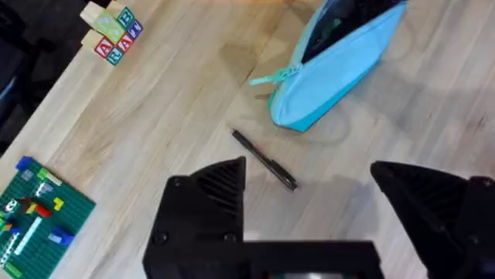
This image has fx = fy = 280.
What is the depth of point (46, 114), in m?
0.508
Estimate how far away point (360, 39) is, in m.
0.355
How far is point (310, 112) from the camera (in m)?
0.405
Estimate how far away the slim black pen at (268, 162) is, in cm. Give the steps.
Actual span ~ 13.3 cm
Edges: (232, 128), (296, 188)
Span in pixels = sqrt((296 - 232)**2 + (188 - 128)**2) = 88 px
Distance from the camera = focal length * actual span / span in pixels = 280 * 13.3 / 88 = 42.3 cm
